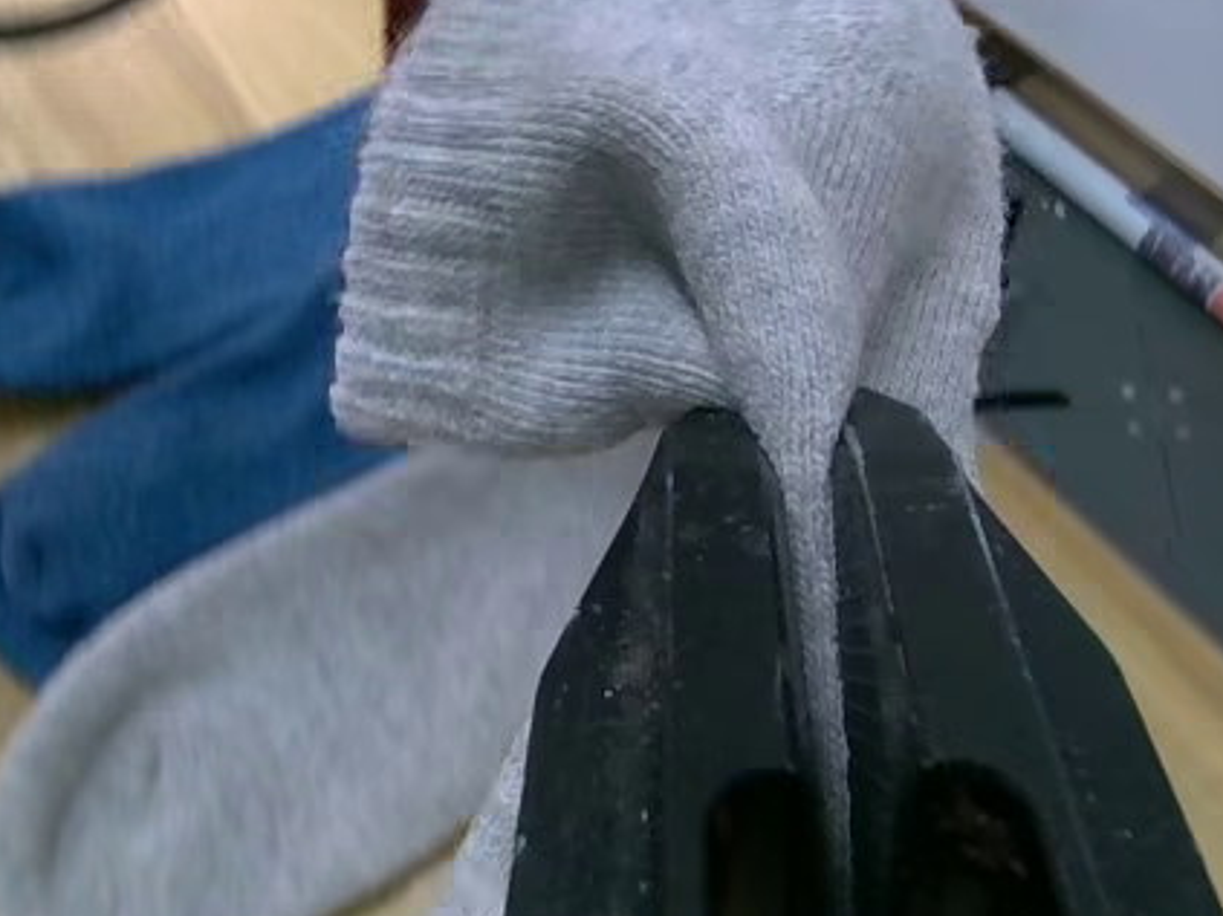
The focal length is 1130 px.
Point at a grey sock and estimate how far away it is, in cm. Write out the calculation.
Location: (290, 723)
Edge pixels: (236, 544), (426, 851)
Apparent size = sqrt((426 - 236)^2 + (851 - 544)^2) = 361 px
Actual size: about 8.1 cm
Distance = focal length * actual size / apparent size = 1130 * 8.1 / 361 = 25.4 cm
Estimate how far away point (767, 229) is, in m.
0.090
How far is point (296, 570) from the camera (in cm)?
26.0
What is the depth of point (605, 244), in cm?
9.9
